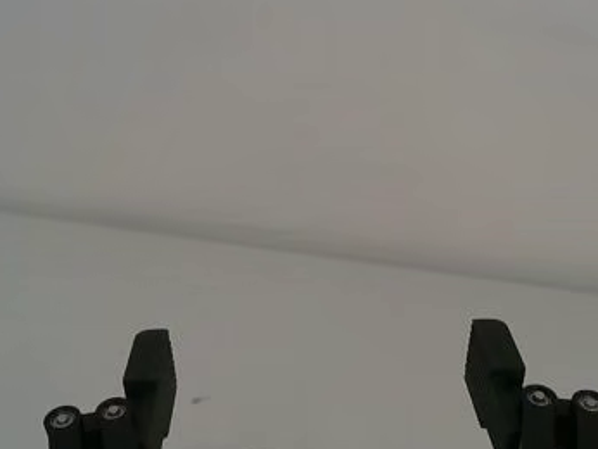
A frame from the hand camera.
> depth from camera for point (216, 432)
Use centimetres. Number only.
34
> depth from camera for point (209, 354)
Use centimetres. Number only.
40
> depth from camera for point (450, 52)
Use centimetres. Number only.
42
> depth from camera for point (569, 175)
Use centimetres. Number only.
45
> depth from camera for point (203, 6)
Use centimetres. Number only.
44
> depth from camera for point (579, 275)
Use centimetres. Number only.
48
